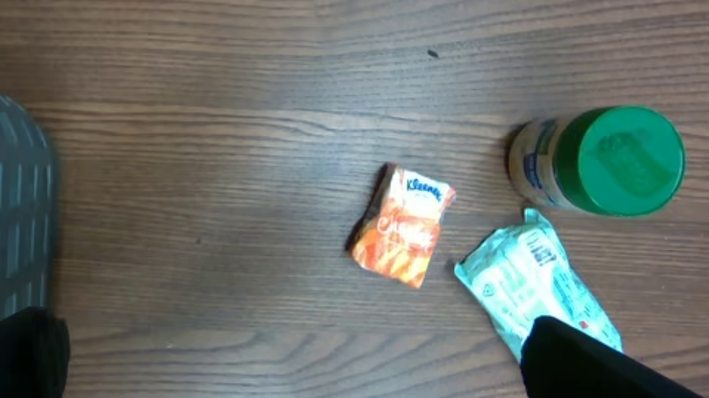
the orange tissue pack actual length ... 72 millimeters.
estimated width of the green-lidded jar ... 61 millimeters.
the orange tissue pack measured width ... 51 millimeters.
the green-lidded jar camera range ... 276 millimeters.
